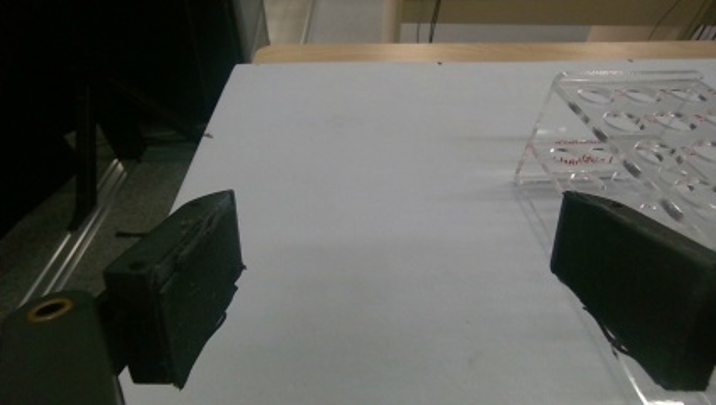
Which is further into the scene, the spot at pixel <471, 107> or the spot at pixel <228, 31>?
spot at pixel <228, 31>
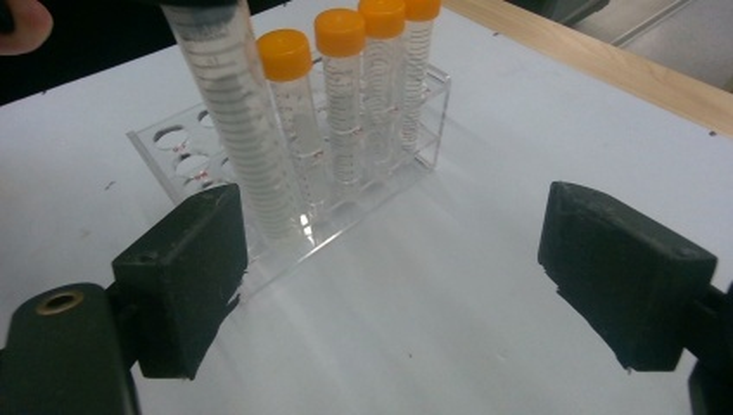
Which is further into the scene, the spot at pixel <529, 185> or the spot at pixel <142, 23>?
spot at pixel <142, 23>
